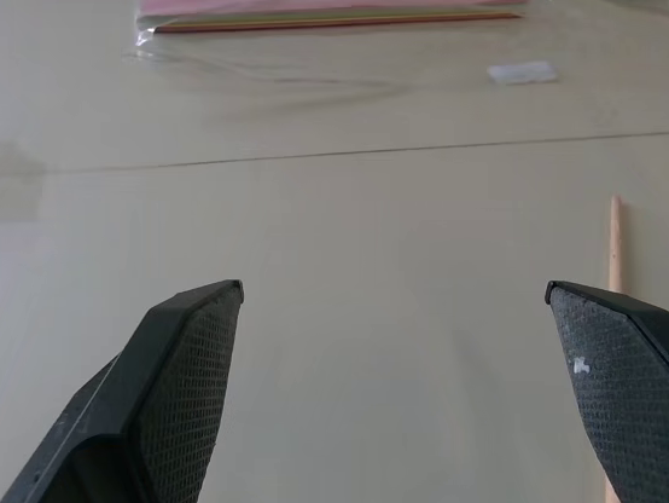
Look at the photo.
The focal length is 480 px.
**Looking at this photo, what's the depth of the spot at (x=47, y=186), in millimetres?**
245 mm.

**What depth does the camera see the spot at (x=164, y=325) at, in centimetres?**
7 cm.

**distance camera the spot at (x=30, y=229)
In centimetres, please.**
23 cm.

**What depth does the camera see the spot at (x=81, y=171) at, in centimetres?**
25 cm.

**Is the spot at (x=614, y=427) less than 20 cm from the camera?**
Yes.

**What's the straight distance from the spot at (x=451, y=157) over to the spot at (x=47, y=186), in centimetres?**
21 cm.

